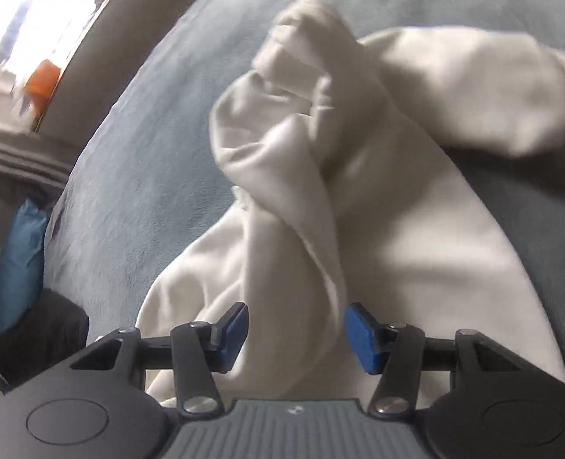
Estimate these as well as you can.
Please tell me the depth of the point at x=308, y=132 as seen from the camera. Answer in centimeters.
The z-distance from the camera to the point at x=308, y=132 is 15.6 cm.

Give the depth of the point at x=34, y=196 relative to the camera. Answer in centimeters.
Along the camera's viewing axis, the point at x=34, y=196 is 131.8 cm out.

What depth would a depth sensor at the camera report for the point at x=137, y=268, in centimeters?
From the lens, the point at x=137, y=268 is about 36.2 cm away.

